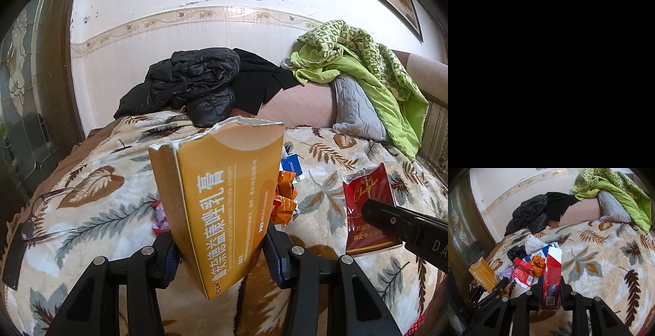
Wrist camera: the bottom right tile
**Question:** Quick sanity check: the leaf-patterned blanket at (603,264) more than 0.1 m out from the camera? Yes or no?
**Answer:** yes

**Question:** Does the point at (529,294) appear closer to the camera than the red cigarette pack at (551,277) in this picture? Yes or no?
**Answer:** yes

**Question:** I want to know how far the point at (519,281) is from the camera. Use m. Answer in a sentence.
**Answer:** From where the picture was taken, the point at (519,281) is about 0.243 m away.

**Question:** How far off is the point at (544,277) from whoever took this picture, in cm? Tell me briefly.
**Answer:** The point at (544,277) sits 9.9 cm from the camera.

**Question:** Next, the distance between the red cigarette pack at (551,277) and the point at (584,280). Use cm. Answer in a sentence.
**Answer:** The point at (584,280) lies at a distance from the red cigarette pack at (551,277) of about 13.8 cm.

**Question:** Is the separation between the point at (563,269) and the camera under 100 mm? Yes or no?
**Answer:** no

